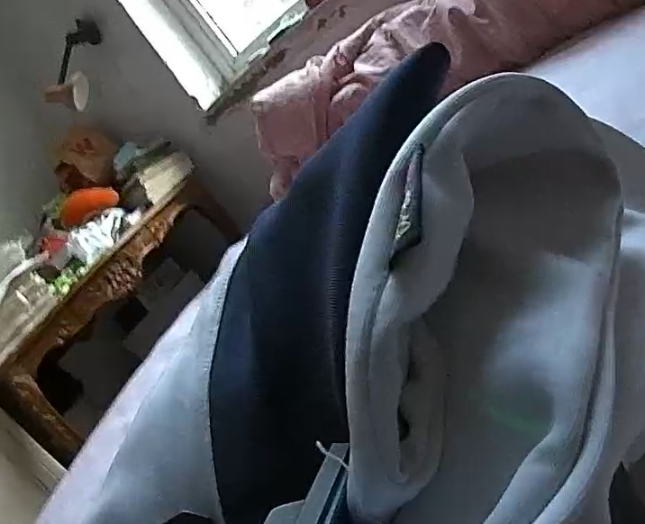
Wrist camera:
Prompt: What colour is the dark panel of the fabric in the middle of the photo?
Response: The dark panel is navy blue.

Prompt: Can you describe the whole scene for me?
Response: The view is tilted and shows a bedroom, with a garment held up close over a bed. A wooden table piled with assorted items stands against the wall on the left, below a wall-mounted lamp. A bright window is at the top, with rumpled bedding near it.

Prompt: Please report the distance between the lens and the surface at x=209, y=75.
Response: Close to 5.7 feet.

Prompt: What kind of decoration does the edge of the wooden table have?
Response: Ornate carving

